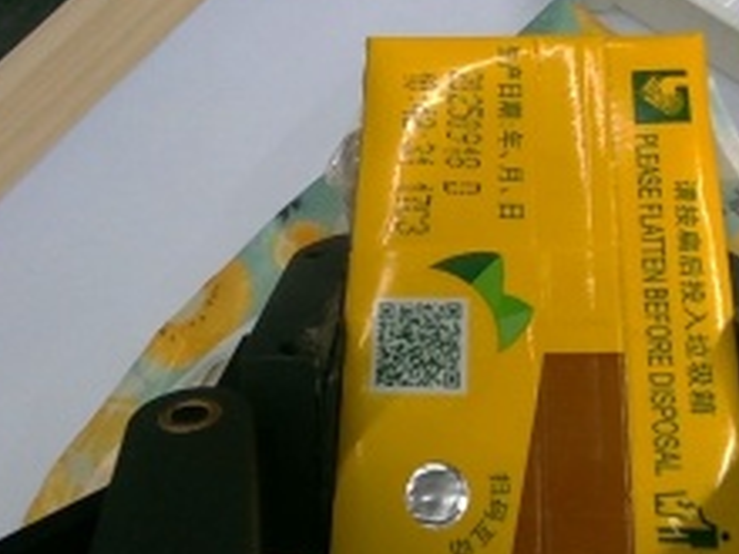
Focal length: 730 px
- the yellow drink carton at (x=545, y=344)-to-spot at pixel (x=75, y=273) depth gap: 9.4 in
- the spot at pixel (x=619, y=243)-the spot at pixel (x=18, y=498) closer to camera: The spot at pixel (x=619, y=243)
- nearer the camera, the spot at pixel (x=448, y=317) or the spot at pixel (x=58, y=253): The spot at pixel (x=448, y=317)
